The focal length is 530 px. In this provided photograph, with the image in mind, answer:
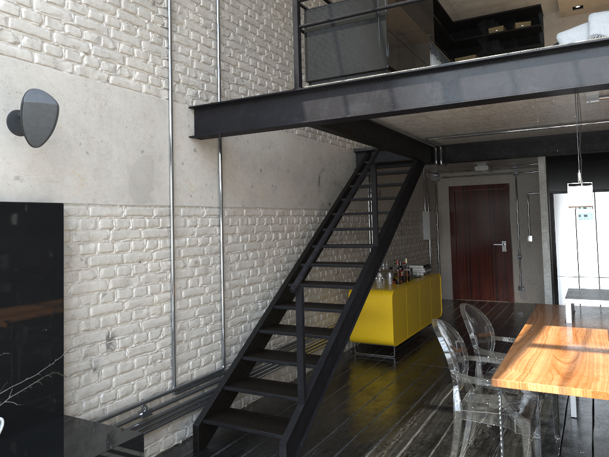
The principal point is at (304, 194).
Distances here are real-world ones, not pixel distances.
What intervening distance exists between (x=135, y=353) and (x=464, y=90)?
2.69 meters

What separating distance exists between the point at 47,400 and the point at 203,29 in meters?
2.91

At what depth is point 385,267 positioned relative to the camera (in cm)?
704

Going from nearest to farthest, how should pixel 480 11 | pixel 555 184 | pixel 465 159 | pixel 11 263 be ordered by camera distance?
pixel 11 263
pixel 465 159
pixel 555 184
pixel 480 11

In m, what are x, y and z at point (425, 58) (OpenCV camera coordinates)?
(0.97, -1.09, 4.22)

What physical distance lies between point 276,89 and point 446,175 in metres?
6.10

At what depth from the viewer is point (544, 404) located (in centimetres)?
444

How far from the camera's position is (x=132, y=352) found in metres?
3.48

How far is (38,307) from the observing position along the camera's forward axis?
9.23 ft

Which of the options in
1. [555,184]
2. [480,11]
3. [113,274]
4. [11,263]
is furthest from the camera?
[480,11]

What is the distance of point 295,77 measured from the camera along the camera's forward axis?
12.0 feet

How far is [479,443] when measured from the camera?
3.69 m

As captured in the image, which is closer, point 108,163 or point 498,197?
point 108,163

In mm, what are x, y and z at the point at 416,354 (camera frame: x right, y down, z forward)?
(1305, 1879, 6159)

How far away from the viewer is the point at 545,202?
22.1 ft

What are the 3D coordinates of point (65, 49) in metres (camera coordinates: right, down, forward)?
(-1.43, -0.86, 3.14)

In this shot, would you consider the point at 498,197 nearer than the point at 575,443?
No

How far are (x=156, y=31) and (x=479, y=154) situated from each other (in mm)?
3989

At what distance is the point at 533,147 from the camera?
5913mm

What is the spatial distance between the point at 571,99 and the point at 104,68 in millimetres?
3416

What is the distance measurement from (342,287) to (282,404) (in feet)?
3.76

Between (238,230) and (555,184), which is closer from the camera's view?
(238,230)

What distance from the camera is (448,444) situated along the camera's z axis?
368 cm
